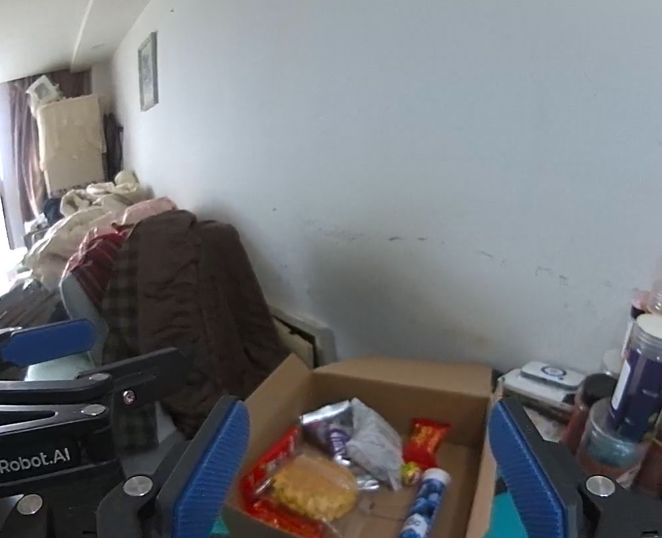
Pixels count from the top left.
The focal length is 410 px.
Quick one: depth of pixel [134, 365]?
137 millimetres
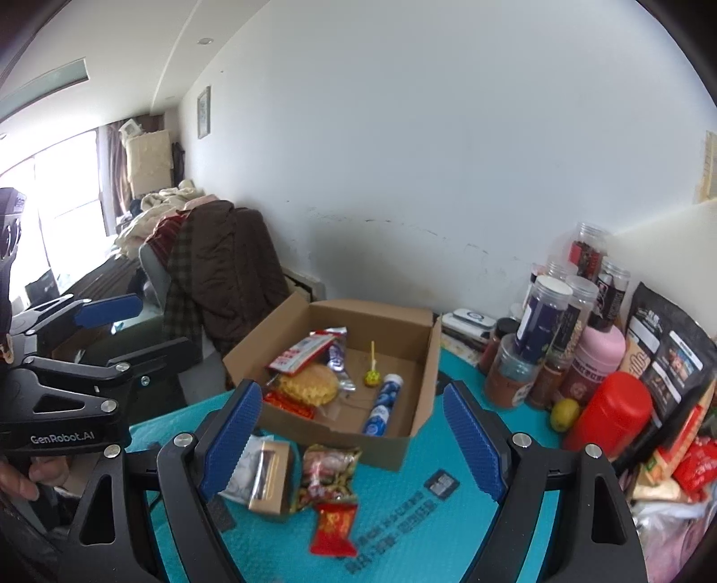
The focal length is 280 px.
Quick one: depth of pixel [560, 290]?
282 millimetres
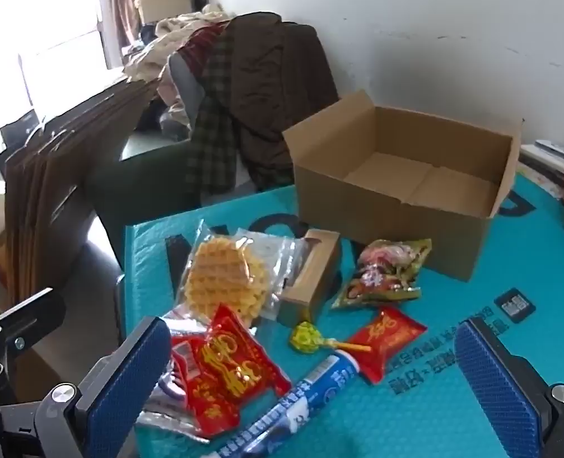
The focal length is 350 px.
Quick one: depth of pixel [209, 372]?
261 millimetres
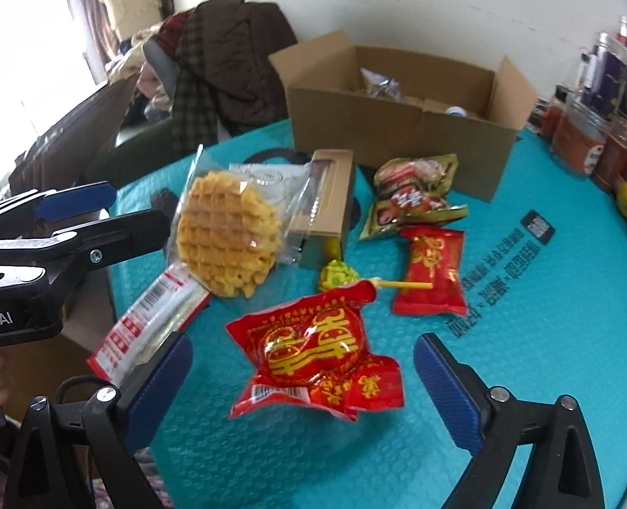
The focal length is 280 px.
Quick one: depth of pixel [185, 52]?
541 millimetres
